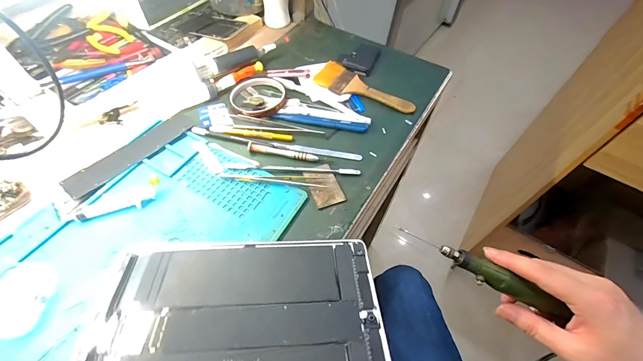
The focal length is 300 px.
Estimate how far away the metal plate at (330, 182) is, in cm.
37.3
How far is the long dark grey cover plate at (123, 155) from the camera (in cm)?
38.8
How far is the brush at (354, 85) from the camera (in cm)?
47.2
